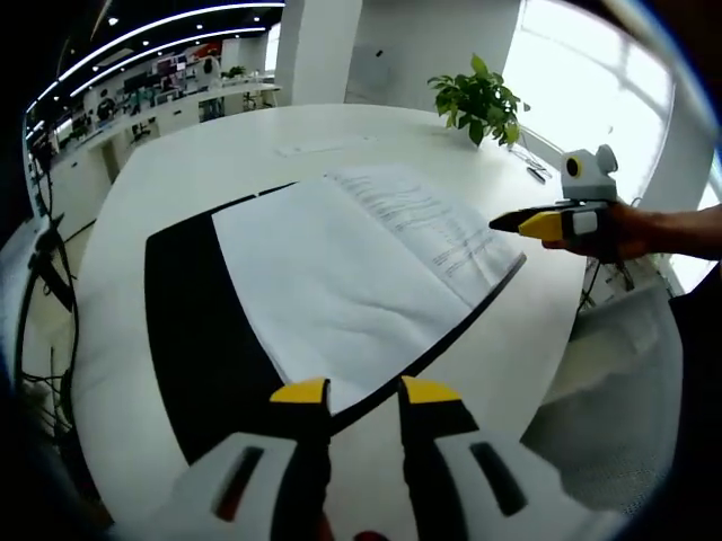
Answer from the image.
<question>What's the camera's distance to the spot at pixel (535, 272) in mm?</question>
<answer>308mm.</answer>
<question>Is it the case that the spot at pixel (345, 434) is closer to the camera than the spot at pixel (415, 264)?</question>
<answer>Yes.</answer>
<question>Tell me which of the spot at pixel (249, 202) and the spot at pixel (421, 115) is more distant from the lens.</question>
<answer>The spot at pixel (421, 115).</answer>
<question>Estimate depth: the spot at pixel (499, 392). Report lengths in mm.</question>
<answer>178mm.</answer>
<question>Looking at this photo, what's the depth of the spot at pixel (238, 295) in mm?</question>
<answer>206mm.</answer>
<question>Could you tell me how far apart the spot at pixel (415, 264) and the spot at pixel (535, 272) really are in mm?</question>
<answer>221mm.</answer>
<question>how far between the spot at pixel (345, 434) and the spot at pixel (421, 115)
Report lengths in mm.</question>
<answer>1371mm.</answer>
